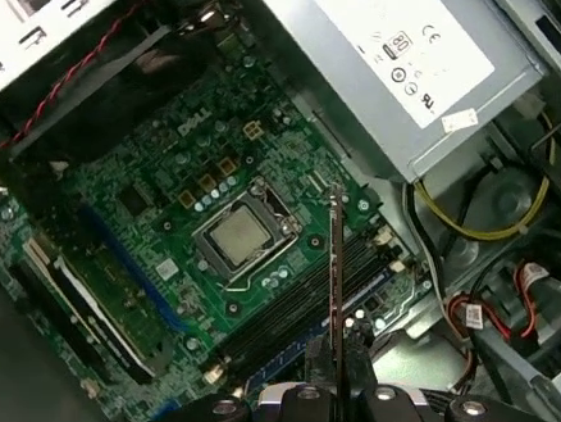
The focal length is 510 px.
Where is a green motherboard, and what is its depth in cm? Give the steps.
Position in the image: (165, 259)
Edges: (38, 329), (339, 163)
Size in the image = √((339 - 38)² + (329 - 163)²) = 344 px
True size ≈ 24.6 cm
Depth = focal length × true size / size in the image = 510 × 24.6 / 344 = 36.5 cm
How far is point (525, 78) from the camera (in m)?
0.224
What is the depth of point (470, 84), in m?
0.224
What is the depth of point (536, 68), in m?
0.225
